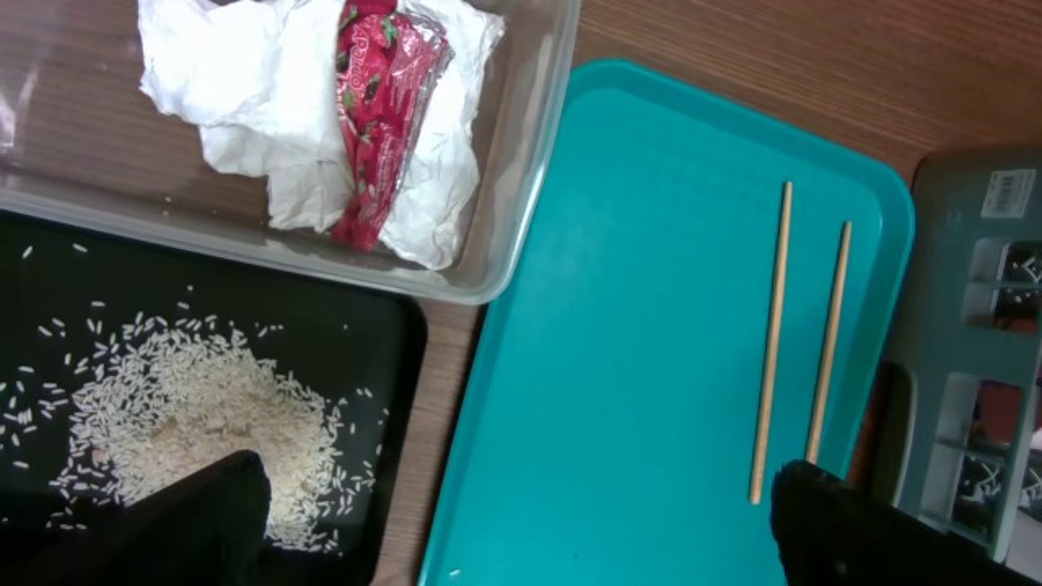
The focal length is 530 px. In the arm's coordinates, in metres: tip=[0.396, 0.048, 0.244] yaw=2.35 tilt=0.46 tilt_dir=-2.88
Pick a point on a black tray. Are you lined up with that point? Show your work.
Black tray: pixel (135, 275)
Spot straight below the gripper: (427, 326)
Offset right in the image ≈ -0.162 m
Offset up in the image ≈ 0.031 m
Image right, in the arm's axes = (cos(yaw), sin(yaw)) = (cos(2.35), sin(2.35)) = (-0.703, 0.711)
Image up, in the arm's axes = (-sin(yaw), cos(yaw)) = (-0.711, -0.703)
Move = offset right · image right + offset up · image up = -0.162 · (-0.703, 0.711) + 0.031 · (-0.711, -0.703) = (0.092, -0.137) m
Target = tip + move = (0.396, 0.048) + (0.092, -0.137) = (0.488, -0.089) m
Length of the move = √(0.092² + (-0.137)²) = 0.165 m
Lined up (within 0.02 m)? 0.165 ≥ 0.02, so no
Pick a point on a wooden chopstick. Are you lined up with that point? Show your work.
Wooden chopstick: pixel (844, 243)
Spot straight below the gripper: (427, 326)
Offset right in the image ≈ 0.314 m
Offset up in the image ≈ 0.059 m
Image right, in the arm's axes = (cos(yaw), sin(yaw)) = (cos(2.35), sin(2.35)) = (-0.703, 0.711)
Image up, in the arm's axes = (-sin(yaw), cos(yaw)) = (-0.711, -0.703)
Move = offset right · image right + offset up · image up = 0.314 · (-0.703, 0.711) + 0.059 · (-0.711, -0.703) = (-0.263, 0.182) m
Target = tip + move = (0.396, 0.048) + (-0.263, 0.182) = (0.133, 0.230) m
Length of the move = √((-0.263)² + 0.182²) = 0.320 m
Lined up (within 0.02 m)? 0.320 ≥ 0.02, so no
